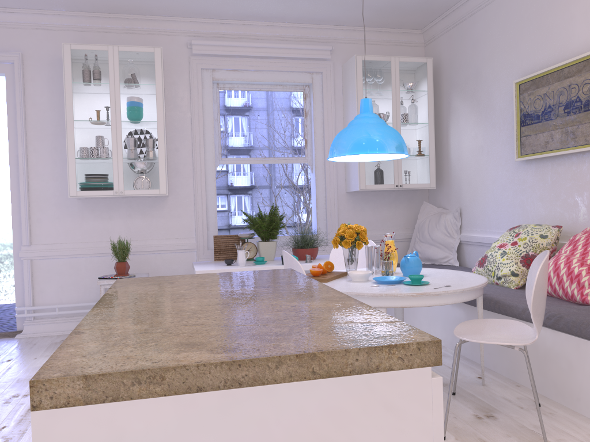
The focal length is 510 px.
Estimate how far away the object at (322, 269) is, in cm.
328.2
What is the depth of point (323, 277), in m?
3.25
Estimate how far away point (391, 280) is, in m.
2.98
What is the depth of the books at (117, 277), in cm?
439.1
